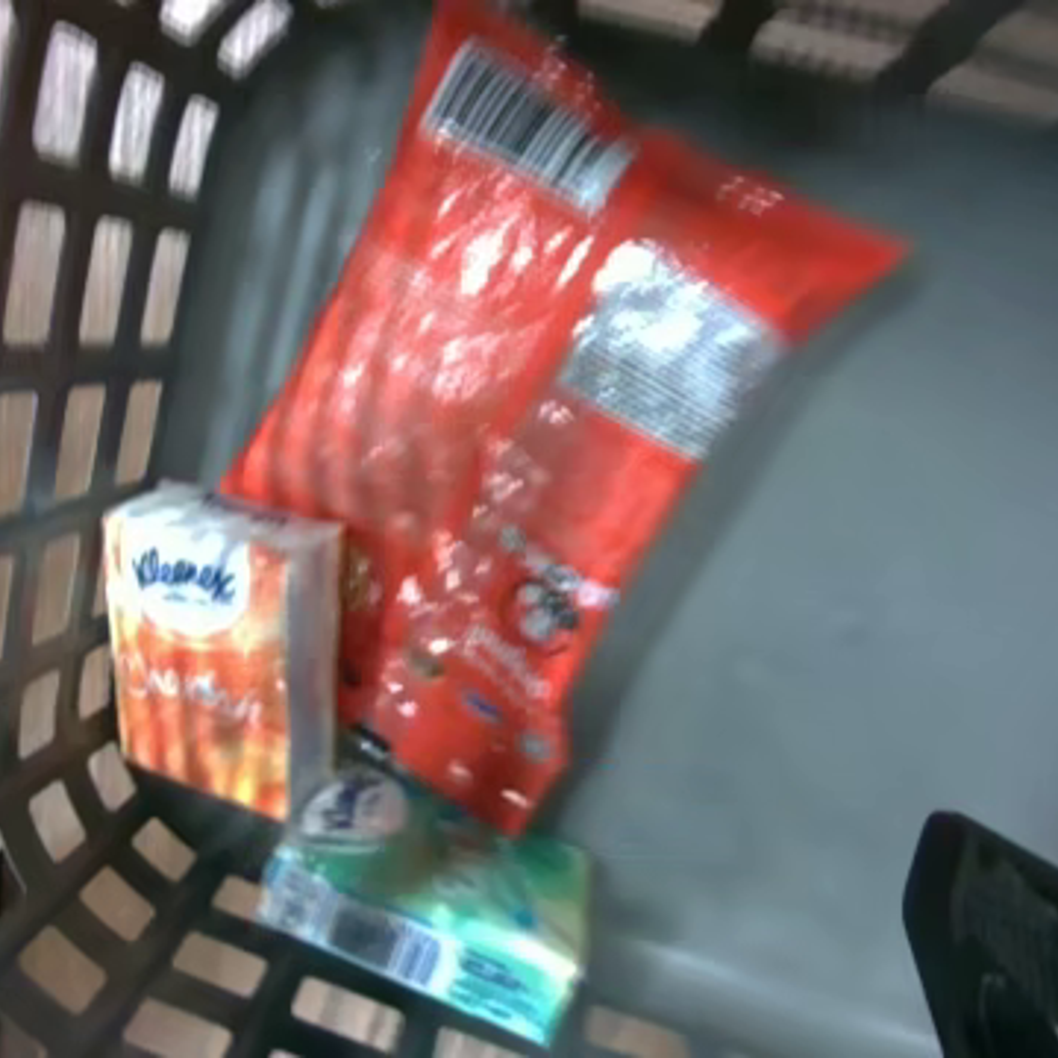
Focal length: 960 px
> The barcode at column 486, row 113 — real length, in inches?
1.6 inches.
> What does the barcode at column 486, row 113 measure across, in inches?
0.6 inches.
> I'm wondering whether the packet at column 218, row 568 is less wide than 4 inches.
Yes.
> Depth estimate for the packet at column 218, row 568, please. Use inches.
8.2 inches.
